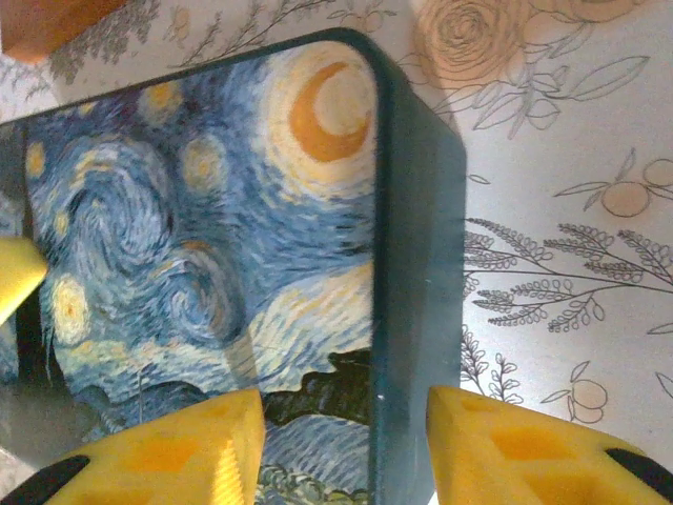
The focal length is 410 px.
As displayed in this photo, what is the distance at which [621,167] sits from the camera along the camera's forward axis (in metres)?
0.12

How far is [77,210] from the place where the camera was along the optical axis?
0.427 feet

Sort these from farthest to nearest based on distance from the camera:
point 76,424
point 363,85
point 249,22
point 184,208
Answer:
point 249,22
point 76,424
point 184,208
point 363,85

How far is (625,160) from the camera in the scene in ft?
0.40

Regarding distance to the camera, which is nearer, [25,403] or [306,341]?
[306,341]

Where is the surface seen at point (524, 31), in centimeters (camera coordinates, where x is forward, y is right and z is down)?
(13.3, 6.1, -7.3)

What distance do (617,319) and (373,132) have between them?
9.8 cm

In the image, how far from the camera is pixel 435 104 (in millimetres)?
148

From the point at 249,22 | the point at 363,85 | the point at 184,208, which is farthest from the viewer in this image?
the point at 249,22

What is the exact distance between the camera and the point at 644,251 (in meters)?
0.12

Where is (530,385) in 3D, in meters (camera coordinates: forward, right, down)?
(0.134, 0.063, 0.044)

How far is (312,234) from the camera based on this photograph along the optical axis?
0.09m

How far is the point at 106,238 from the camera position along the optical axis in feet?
0.40

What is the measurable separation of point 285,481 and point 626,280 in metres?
0.11

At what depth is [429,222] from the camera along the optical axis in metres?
0.10

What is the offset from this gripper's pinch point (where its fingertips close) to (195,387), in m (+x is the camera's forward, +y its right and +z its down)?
(0.011, -0.038, -0.001)

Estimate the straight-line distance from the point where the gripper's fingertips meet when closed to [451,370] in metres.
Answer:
0.05

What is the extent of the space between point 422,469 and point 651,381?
0.244ft

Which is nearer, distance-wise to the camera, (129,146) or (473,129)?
(129,146)

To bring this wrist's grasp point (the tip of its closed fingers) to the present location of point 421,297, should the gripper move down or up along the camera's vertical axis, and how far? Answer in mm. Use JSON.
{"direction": "up", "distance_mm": 25}

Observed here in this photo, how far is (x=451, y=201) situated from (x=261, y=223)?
6.2 centimetres

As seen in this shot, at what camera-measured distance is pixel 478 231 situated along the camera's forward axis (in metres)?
0.14

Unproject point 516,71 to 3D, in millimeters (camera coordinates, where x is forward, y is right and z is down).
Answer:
(135, 59, -60)

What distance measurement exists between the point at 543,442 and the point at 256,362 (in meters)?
0.06

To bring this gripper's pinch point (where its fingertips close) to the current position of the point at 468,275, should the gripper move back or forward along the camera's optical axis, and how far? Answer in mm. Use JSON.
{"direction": "forward", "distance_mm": 50}

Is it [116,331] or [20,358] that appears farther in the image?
[20,358]

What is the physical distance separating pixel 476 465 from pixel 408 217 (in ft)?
0.16
